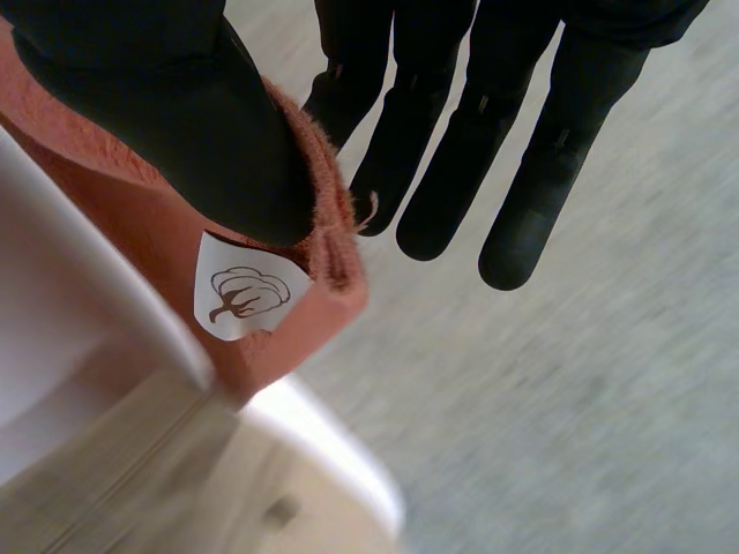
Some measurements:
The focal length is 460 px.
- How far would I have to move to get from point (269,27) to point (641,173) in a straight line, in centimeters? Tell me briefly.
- The distance is about 46.0 centimetres.
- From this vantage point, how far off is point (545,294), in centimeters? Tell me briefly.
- 52.9 centimetres, roughly.
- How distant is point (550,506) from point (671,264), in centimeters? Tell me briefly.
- About 32.2 centimetres, straight-line.
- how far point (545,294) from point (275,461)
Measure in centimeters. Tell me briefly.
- That's roughly 36.3 centimetres.
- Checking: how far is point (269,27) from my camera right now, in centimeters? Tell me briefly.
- Approximately 53.9 centimetres.
